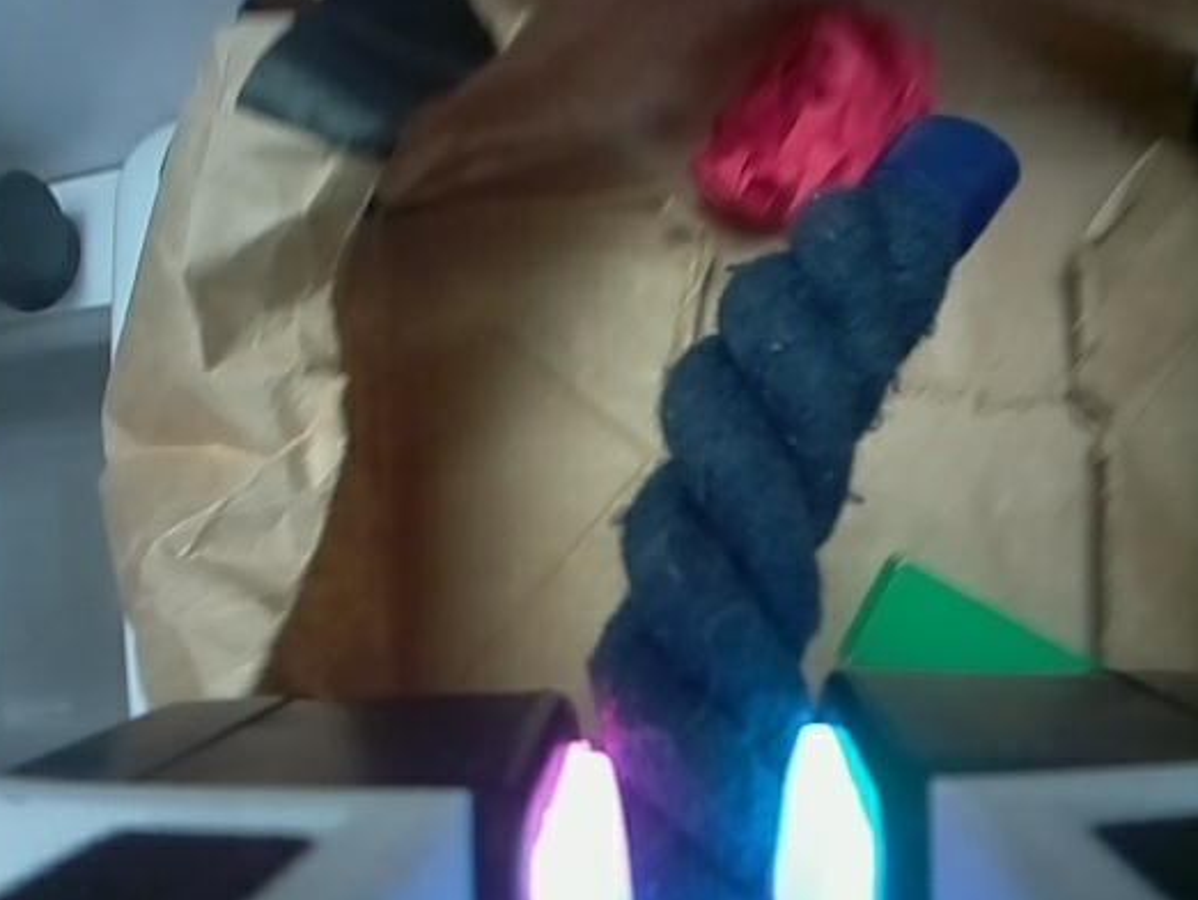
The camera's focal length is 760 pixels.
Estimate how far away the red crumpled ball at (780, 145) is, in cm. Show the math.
Actual span ≈ 6.3 cm
Endpoints: (713, 213), (897, 30)
Apparent span = sqrt((897 - 713)^2 + (213 - 30)^2) = 260 px
Distance = focal length * actual span / apparent span = 760 * 6.3 / 260 = 18.4 cm
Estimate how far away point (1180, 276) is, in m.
0.197
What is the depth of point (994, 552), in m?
0.199
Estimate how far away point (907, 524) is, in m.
0.201
